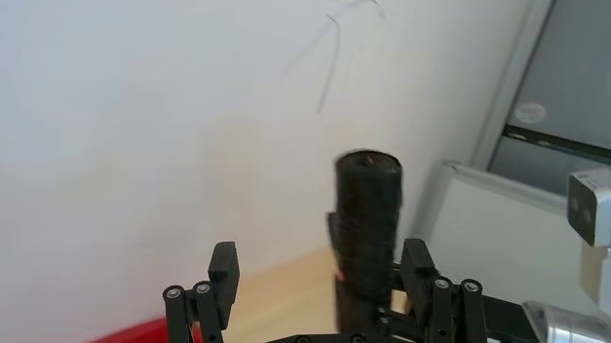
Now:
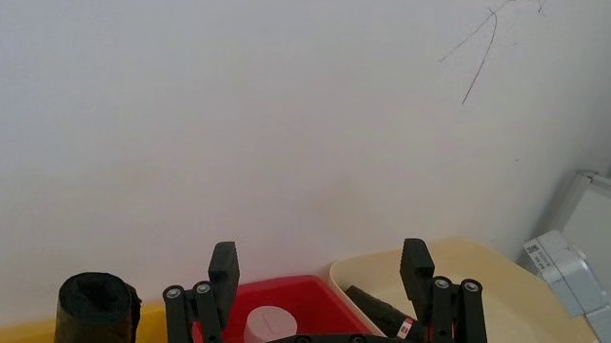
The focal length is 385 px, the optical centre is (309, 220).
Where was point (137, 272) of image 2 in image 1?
out of view
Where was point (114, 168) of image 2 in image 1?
out of view
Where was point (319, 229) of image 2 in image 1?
[175, 264]
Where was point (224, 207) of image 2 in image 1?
[32, 263]
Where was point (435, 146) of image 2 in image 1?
[297, 157]
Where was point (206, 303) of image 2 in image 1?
on the gripper
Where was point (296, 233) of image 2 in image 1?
[146, 274]
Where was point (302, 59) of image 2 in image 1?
[107, 79]
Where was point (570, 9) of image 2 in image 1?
[410, 14]
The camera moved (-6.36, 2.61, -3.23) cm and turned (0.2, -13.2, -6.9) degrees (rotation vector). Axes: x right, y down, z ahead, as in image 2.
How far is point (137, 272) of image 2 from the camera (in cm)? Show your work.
Same point in image 1: out of view, so can't triangulate
Depth ≈ 34.3 cm
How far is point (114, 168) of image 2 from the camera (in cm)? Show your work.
Same point in image 1: out of view, so can't triangulate
Depth ≈ 29.3 cm
